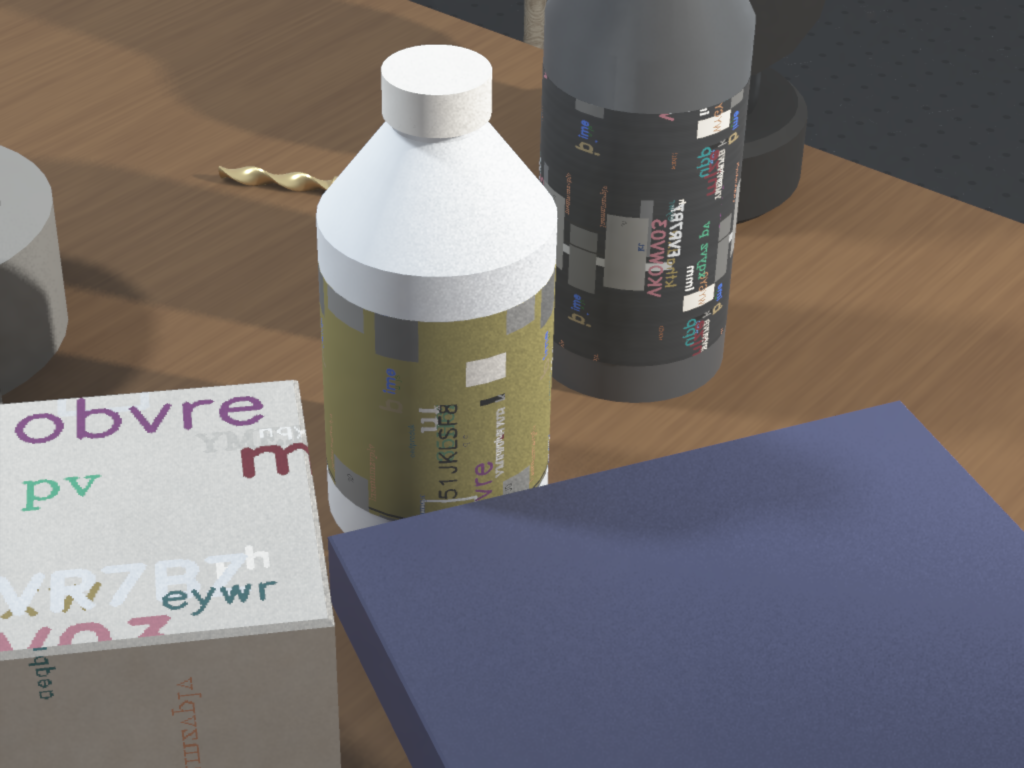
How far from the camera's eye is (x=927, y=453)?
0.61 meters

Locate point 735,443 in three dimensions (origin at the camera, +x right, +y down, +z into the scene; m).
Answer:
(0.068, 0.018, 0.612)

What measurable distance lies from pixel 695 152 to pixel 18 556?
38.7 cm

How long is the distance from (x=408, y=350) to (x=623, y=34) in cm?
12.1

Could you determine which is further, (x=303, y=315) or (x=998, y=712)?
(x=303, y=315)

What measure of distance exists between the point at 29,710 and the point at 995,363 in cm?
49.7

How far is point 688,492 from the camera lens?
592mm

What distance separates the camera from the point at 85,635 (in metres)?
0.25

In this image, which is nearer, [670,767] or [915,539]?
[670,767]

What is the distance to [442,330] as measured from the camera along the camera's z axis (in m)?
0.55

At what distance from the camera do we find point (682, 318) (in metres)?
0.66

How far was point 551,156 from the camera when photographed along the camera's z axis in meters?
0.64

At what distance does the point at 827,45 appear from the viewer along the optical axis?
2.95 m

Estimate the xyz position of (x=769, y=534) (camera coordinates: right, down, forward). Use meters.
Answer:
(0.074, 0.043, 0.577)

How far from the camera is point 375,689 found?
55.6 cm

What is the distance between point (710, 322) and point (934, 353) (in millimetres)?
88

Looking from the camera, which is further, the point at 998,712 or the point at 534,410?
the point at 534,410
